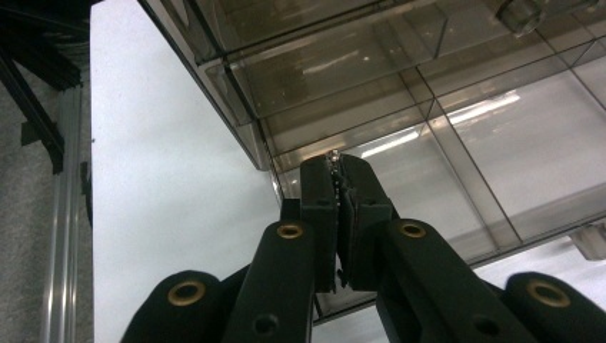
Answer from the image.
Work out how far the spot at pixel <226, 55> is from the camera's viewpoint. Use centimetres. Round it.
9 centimetres

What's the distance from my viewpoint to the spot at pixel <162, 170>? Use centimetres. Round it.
17 centimetres

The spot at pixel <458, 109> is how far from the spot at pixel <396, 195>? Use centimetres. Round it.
5 centimetres

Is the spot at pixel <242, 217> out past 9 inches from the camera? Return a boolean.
false

